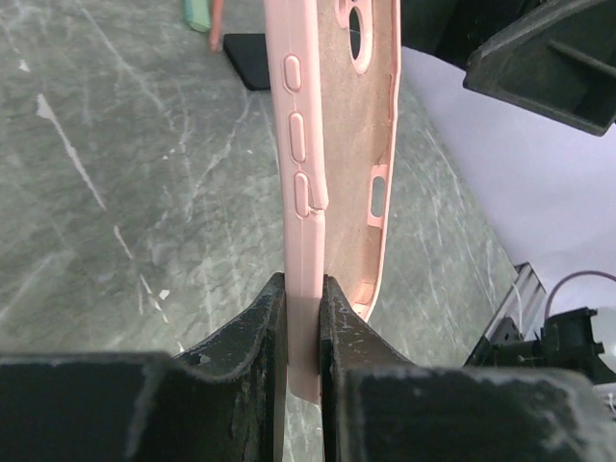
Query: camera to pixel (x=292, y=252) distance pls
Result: 4.3 in.
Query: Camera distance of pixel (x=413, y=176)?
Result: 24.6 in.
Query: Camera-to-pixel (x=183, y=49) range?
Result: 16.8 in.
